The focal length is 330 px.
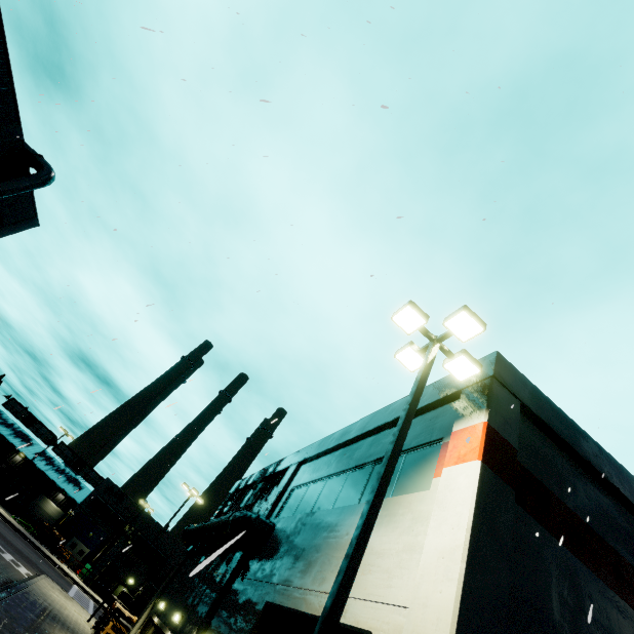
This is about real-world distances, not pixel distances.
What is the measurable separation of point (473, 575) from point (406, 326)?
16.2 feet

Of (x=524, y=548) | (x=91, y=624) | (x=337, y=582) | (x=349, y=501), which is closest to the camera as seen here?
(x=337, y=582)

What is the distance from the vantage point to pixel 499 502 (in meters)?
6.10

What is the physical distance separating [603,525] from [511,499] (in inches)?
134

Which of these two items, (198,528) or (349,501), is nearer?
(349,501)

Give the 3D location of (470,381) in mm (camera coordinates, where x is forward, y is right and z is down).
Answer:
(8744, 4089, 1751)

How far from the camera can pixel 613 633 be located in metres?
6.06

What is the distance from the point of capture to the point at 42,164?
76.1 ft

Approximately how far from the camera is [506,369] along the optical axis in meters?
8.54

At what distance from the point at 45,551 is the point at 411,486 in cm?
5103

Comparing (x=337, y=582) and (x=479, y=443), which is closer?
(x=337, y=582)

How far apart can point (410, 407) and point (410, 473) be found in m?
3.10

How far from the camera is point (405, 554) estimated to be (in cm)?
645

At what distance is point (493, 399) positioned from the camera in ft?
25.2

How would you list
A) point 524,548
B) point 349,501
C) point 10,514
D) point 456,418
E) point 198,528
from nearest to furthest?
point 524,548, point 456,418, point 349,501, point 198,528, point 10,514

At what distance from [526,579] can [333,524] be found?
16.8 feet

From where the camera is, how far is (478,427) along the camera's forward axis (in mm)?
7165

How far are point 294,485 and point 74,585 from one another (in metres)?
39.4

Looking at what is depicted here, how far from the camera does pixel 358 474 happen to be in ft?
35.6

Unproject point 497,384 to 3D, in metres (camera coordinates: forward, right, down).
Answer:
(8.07, 4.43, 1.69)

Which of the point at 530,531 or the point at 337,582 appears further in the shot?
the point at 530,531

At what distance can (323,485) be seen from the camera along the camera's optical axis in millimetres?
12367

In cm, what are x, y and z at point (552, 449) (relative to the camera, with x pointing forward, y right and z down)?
(813, 584, 333)
